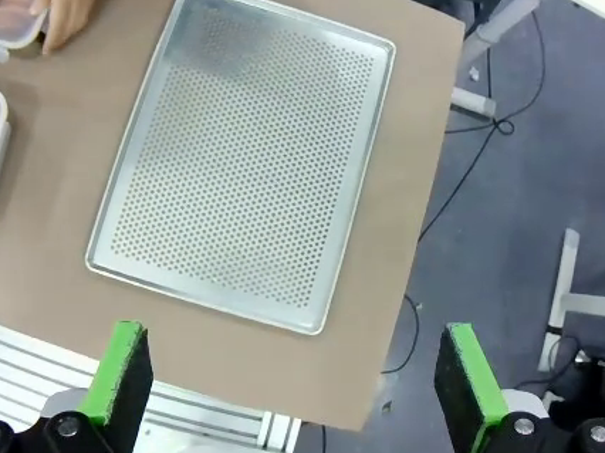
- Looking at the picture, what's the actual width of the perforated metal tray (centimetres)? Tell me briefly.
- It measures about 30.9 cm.
